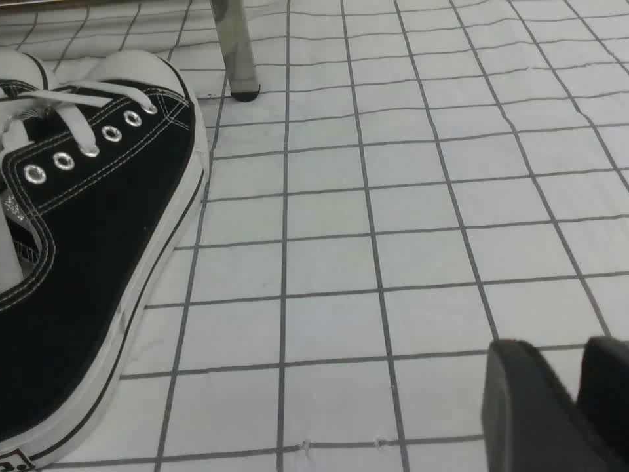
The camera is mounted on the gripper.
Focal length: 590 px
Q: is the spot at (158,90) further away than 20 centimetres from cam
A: yes
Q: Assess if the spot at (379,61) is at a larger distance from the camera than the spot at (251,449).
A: yes
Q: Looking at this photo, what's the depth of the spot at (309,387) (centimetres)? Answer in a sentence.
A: The camera is separated from the spot at (309,387) by 27.6 centimetres.
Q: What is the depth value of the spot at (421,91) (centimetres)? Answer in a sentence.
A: The range from the camera to the spot at (421,91) is 46.4 centimetres.
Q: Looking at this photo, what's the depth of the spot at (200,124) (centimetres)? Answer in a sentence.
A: From the viewpoint of this photo, the spot at (200,124) is 38.5 centimetres away.
